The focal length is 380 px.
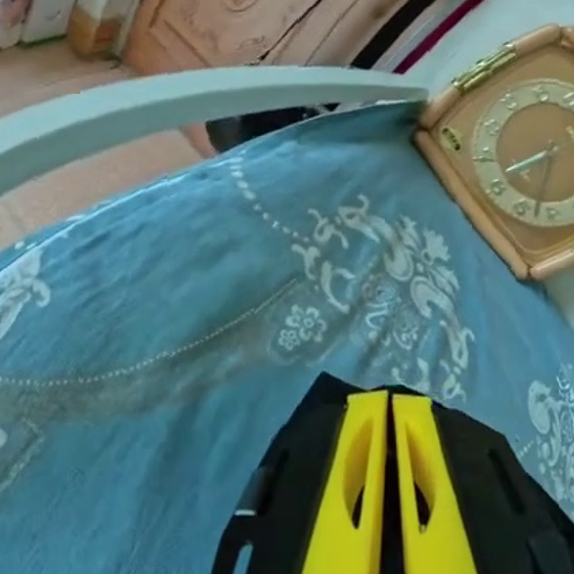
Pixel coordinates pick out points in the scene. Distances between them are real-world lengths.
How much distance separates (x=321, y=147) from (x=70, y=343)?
0.486 m

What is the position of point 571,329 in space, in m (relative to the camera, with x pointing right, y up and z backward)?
(0.802, -0.075, -0.895)

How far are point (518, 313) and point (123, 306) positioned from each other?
0.761m

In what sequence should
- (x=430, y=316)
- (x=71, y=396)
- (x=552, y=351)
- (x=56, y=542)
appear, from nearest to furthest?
(x=56, y=542) → (x=71, y=396) → (x=430, y=316) → (x=552, y=351)

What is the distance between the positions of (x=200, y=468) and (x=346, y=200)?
44.6 centimetres

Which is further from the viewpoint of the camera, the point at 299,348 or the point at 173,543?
the point at 299,348

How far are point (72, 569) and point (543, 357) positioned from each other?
899mm

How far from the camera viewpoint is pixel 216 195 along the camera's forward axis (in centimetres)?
47.3

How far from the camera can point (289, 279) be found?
463 millimetres

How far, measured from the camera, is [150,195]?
435 millimetres

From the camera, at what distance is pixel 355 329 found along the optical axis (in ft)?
1.559

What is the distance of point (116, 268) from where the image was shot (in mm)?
367

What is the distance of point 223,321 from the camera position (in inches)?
15.34

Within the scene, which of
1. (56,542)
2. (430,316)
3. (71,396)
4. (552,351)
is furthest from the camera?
(552,351)

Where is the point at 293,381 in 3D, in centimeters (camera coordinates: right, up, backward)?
(0.5, -9.6, -39.1)

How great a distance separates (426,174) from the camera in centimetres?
81.9

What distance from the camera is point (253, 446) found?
33.1cm

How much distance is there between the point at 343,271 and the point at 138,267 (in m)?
0.262

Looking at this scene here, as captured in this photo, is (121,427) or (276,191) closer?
(121,427)

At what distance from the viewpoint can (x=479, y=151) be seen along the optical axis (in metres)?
0.813

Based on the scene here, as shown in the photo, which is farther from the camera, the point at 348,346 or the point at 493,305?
the point at 493,305

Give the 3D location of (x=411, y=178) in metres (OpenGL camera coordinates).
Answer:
(0.241, 0.232, -0.769)
